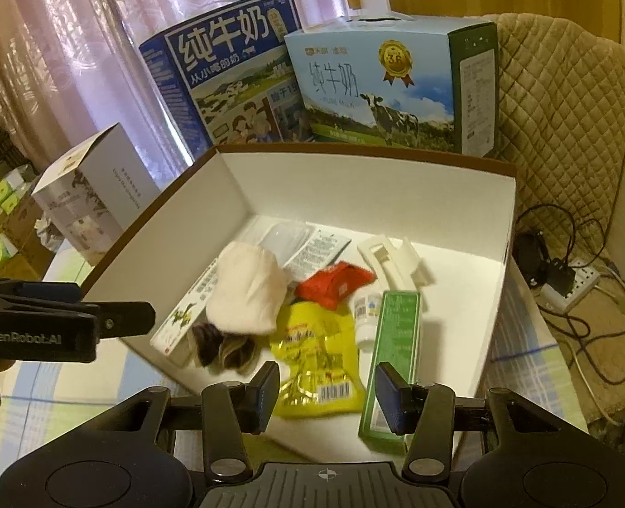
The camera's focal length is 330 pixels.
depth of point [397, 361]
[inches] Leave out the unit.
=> 8.3
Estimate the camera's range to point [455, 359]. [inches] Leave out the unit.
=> 10.0
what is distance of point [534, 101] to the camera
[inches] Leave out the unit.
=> 17.3
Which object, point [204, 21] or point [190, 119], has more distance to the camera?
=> point [190, 119]
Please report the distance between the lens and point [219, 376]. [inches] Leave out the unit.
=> 11.7
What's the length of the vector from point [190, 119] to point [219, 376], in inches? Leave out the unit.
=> 13.4
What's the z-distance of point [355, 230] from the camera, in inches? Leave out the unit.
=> 15.3
